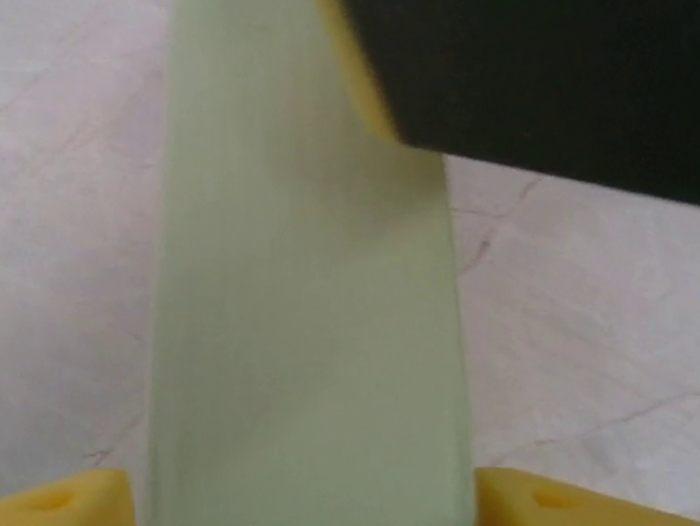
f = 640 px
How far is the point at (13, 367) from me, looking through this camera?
19.0 cm, roughly.
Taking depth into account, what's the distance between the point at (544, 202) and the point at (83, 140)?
Straight line: 15.3 cm.
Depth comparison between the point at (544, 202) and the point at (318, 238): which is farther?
The point at (544, 202) sits farther back.
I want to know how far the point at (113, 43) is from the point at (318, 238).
About 18.2 cm.
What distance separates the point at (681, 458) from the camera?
That's 17.1 cm.
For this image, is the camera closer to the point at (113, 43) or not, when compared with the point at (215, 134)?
No
